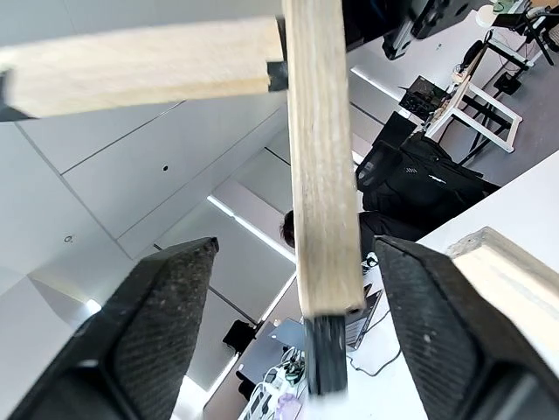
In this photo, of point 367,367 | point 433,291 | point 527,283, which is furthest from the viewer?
point 367,367

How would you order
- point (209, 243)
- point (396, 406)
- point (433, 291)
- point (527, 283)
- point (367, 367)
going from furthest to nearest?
point (367, 367) → point (396, 406) → point (527, 283) → point (209, 243) → point (433, 291)

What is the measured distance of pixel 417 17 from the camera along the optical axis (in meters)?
0.136

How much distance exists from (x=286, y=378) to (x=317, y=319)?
3.713 feet

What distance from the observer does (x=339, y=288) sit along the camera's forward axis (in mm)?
98

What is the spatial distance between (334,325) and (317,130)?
0.075 metres

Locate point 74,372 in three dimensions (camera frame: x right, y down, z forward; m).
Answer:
(-0.037, 0.025, 0.045)

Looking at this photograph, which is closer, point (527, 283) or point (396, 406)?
point (527, 283)

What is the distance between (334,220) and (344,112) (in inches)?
1.72

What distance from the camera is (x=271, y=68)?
115 millimetres

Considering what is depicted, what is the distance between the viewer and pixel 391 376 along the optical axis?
0.557m

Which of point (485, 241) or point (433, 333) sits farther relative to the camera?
point (485, 241)

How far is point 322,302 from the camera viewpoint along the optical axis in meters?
0.098

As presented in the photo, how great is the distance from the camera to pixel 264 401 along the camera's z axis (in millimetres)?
1197

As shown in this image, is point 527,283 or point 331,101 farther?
point 527,283

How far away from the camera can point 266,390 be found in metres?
1.150

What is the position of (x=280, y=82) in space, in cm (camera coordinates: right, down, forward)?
(-0.3, -6.4, 11.7)

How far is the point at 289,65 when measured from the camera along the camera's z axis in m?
0.108

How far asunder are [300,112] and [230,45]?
0.044 meters

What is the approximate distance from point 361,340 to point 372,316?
0.087m

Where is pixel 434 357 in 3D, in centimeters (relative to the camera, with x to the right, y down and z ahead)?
(3.5, 3.1, 6.3)

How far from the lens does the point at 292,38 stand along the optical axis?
107 millimetres

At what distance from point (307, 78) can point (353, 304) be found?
0.295 feet
